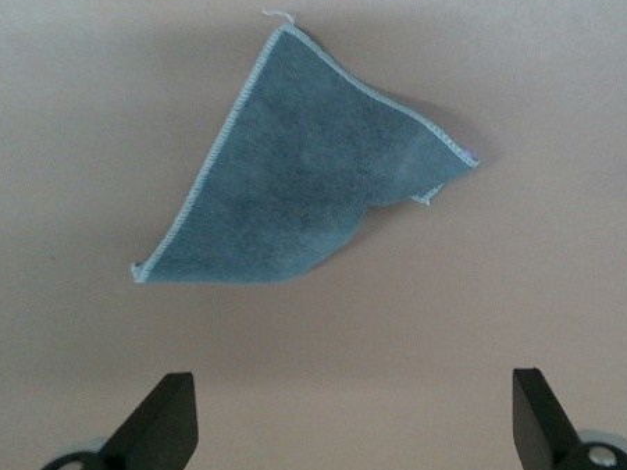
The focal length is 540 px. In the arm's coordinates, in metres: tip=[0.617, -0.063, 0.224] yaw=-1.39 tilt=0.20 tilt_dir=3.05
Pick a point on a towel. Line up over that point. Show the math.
Towel: pixel (313, 148)
Where the gripper would land: (389, 177)
Offset right in the image ≈ -0.052 m
Offset up in the image ≈ 0.019 m
Image right, in the arm's axes = (cos(yaw), sin(yaw)) = (cos(-1.39), sin(-1.39)) = (0.180, -0.984)
Image up, in the arm's axes = (-sin(yaw), cos(yaw)) = (0.984, 0.180)
Move = offset right × image right + offset up × image up = -0.052 × (0.180, -0.984) + 0.019 × (0.984, 0.180) = (0.009, 0.055) m
Goal = tip + move = (0.617, -0.063) + (0.009, 0.055) = (0.626, -0.008) m
Distance to move = √(0.009² + 0.055²) = 0.056 m
Lined up before moving (within 0.02 m)? 0.056 ≥ 0.02, so no
